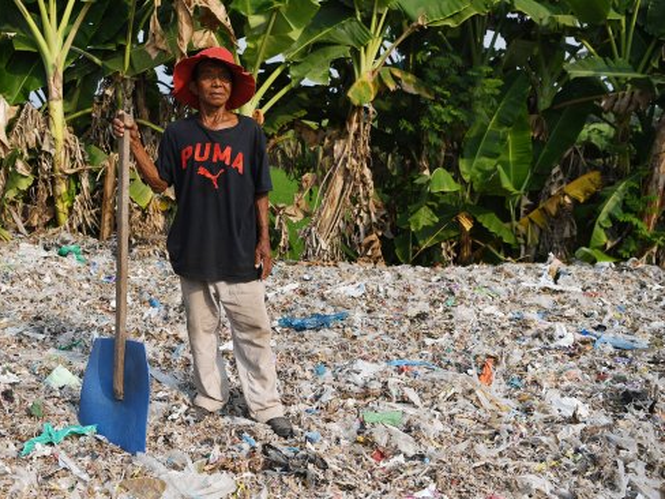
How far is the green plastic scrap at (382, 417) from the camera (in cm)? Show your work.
Opposite edges: (362, 418), (402, 418)
True span ≈ 18.3 cm
Span in pixels = 402 - 362 = 40 px
Focal length ≈ 940 px
Depth = focal length × true span / span in pixels = 940 × 18.3 / 40 = 430.1 cm
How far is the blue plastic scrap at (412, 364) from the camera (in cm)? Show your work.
Opposite edges: (387, 364), (435, 365)
True span ≈ 26.9 cm
Span in pixels = √((435 - 387)² + (365 - 364)²) = 48 px
Depth = focal length × true span / span in pixels = 940 × 26.9 / 48 = 526.8 cm
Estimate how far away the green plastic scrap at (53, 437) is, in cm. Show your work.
Opposite edges: (19, 453), (96, 427)
True span ≈ 33.6 cm
Span in pixels = √((96 - 19)² + (453 - 427)²) = 81 px
Depth = focal length × true span / span in pixels = 940 × 33.6 / 81 = 389.9 cm
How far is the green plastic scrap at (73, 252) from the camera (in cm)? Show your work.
Opposite edges: (57, 250), (85, 259)
True span ≈ 26.8 cm
Span in pixels = √((85 - 57)² + (259 - 250)²) = 29 px
Depth = focal length × true span / span in pixels = 940 × 26.8 / 29 = 868.7 cm
